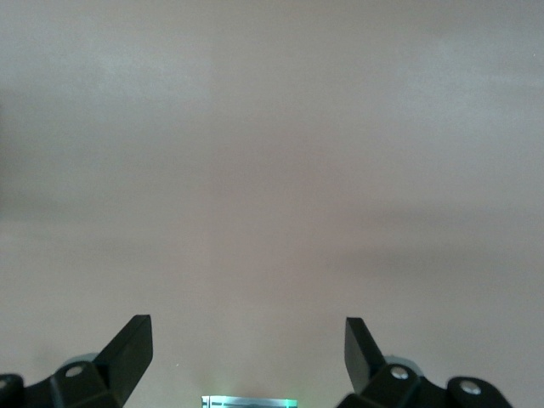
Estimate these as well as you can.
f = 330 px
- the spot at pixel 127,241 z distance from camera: 59cm
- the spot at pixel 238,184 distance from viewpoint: 56cm
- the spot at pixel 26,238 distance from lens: 59cm
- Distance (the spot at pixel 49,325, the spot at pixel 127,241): 24cm
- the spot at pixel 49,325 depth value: 63cm
